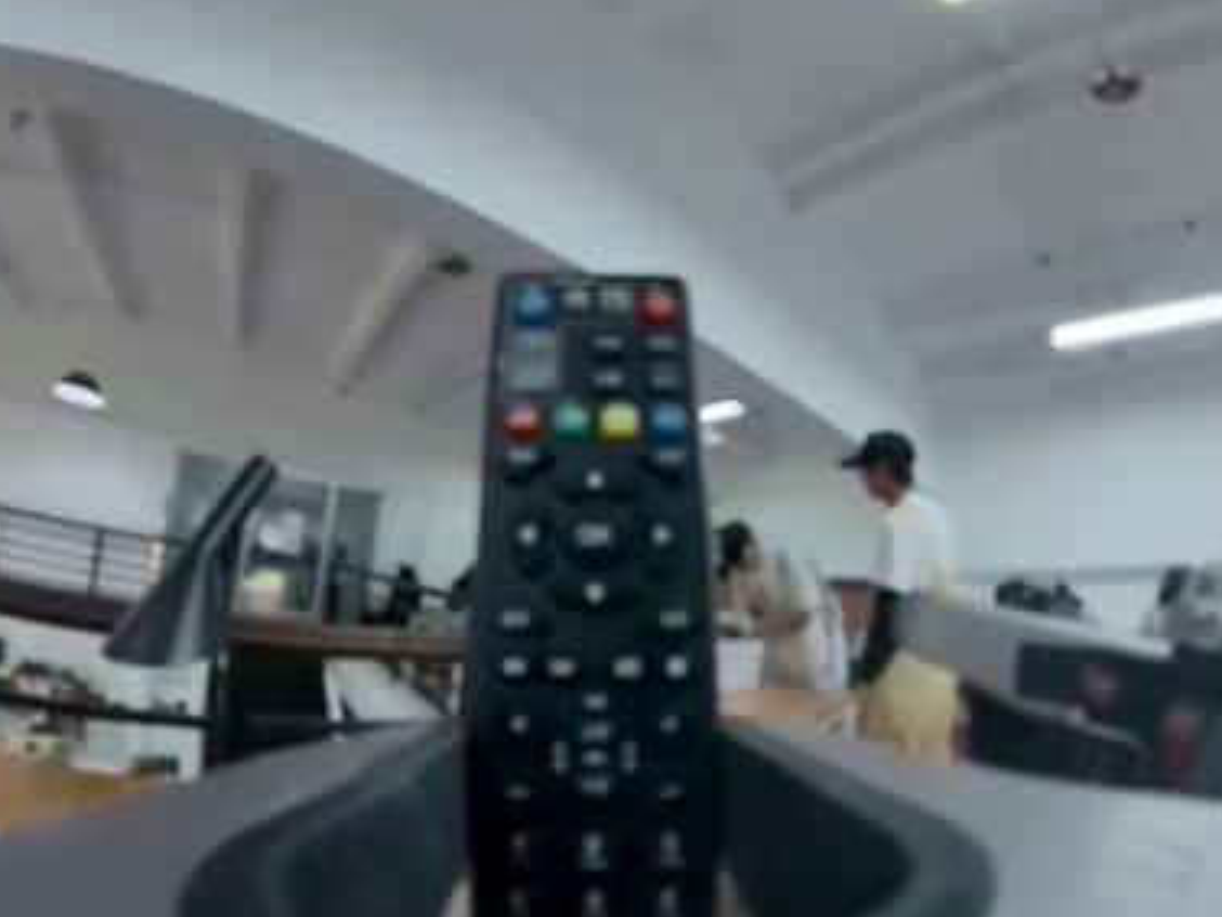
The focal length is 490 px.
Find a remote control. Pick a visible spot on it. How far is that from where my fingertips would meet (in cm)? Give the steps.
Where the fingertips would meet: at (618, 706), depth ≈ 11.0 cm
Remote control: at (593, 710), depth ≈ 9.1 cm
Ahead = object depth - fingertip depth = 9.1 - 11.0 = -1.9 cm
Right of the fingertips ≈ -0.6 cm
Down from the fingertips ≈ -0.8 cm
Straight-line distance = √(ahead² + right² + down²) = √((-1.9)² + (-0.6)² + (-0.8)²) = 2.1 cm
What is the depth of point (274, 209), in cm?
271.5
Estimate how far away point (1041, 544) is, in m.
3.088
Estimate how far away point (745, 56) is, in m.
1.824
